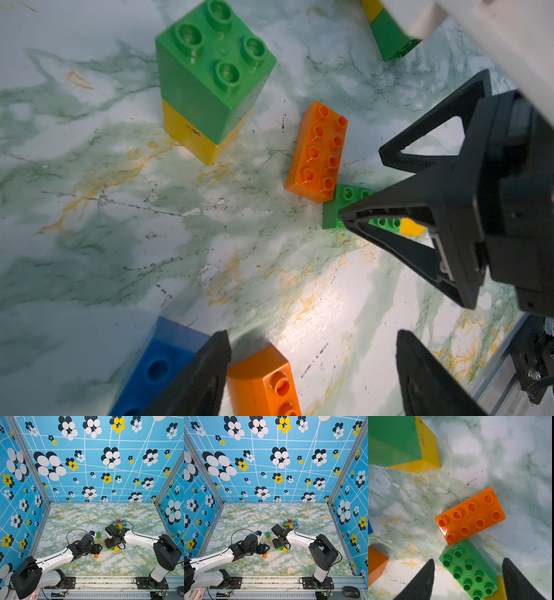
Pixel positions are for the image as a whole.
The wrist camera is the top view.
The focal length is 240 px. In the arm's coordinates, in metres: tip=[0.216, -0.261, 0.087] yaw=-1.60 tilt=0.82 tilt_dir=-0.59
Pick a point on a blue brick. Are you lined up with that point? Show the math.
Blue brick: pixel (151, 375)
Spot straight below the gripper: (251, 310)
Error right in the image ≈ -0.052 m
Error up in the image ≈ -0.013 m
Image right, in the arm's axes = (cos(yaw), sin(yaw)) = (cos(-1.60), sin(-1.60)) = (-0.029, -1.000)
Image up, in the arm's axes = (-sin(yaw), cos(yaw)) = (1.000, -0.029)
Move = error right × image right + error up × image up = -0.052 × (-0.029, -1.000) + (-0.013) × (1.000, -0.029) = (-0.011, 0.052) m
New position = tip + move = (0.216, -0.261) + (-0.011, 0.052) = (0.205, -0.209) m
Length of the move = √((-0.011)² + 0.052²) = 0.053 m
Lined up (within 0.02 m)? 0.053 ≥ 0.02, so no
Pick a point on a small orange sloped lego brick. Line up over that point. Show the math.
Small orange sloped lego brick: pixel (265, 391)
Spot straight below the gripper: (251, 310)
Error right in the image ≈ 0.001 m
Error up in the image ≈ -0.033 m
Image right, in the arm's axes = (cos(yaw), sin(yaw)) = (cos(-1.60), sin(-1.60)) = (-0.029, -1.000)
Image up, in the arm's axes = (-sin(yaw), cos(yaw)) = (1.000, -0.029)
Move = error right × image right + error up × image up = 0.001 × (-0.029, -1.000) + (-0.033) × (1.000, -0.029) = (-0.033, 0.000) m
New position = tip + move = (0.216, -0.261) + (-0.033, 0.000) = (0.183, -0.261) m
Length of the move = √((-0.033)² + 0.000²) = 0.033 m
Lined up already (within 0.02 m)? 0.033 ≥ 0.02, so no
